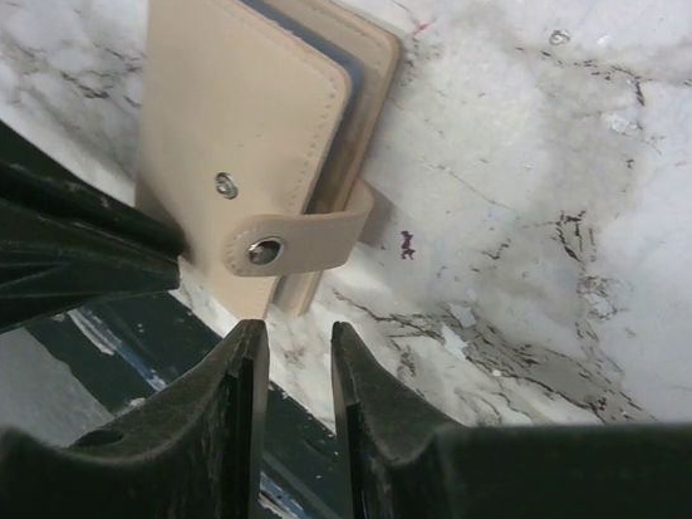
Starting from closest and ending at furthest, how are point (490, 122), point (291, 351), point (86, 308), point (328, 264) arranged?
1. point (490, 122)
2. point (328, 264)
3. point (291, 351)
4. point (86, 308)

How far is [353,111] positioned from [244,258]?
0.05 meters

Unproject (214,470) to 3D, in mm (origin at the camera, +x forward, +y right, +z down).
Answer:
(73, -18, 29)

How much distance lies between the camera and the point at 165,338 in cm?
26.0

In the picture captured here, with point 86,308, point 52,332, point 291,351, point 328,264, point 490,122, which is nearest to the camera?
point 490,122

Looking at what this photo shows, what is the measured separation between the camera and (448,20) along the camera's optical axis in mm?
133

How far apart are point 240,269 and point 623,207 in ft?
0.31

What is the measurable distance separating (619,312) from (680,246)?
0.071ft

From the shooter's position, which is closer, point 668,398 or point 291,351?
point 668,398

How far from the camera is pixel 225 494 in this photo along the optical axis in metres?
0.08

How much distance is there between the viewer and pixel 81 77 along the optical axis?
0.22 m

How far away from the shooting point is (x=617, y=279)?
0.446 feet

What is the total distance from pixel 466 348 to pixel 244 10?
0.11 m

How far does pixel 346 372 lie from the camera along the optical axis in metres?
0.10

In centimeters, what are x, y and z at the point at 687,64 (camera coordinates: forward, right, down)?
(11.2, 6.8, -3.9)

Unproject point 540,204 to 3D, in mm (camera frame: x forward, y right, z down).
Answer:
(139, 48, -14)

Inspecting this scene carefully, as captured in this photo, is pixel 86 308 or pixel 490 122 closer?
pixel 490 122

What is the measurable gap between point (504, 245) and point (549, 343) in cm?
3.0

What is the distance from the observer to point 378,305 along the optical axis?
0.589 feet

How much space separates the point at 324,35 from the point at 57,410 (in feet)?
1.12

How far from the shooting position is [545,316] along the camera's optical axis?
150 mm

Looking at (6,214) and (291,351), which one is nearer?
(6,214)

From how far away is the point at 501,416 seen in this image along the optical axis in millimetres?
170
